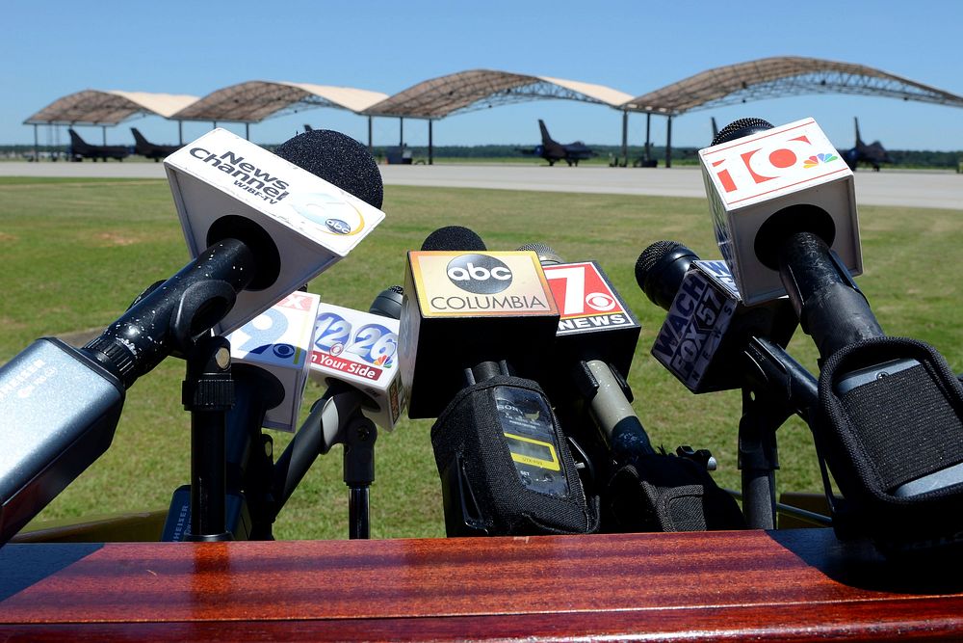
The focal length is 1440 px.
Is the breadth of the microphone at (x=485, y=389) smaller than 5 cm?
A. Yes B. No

B

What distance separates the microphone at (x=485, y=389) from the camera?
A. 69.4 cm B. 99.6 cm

A

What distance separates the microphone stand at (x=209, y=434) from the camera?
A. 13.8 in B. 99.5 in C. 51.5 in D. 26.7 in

D

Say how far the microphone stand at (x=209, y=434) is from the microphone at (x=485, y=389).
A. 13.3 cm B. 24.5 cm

A

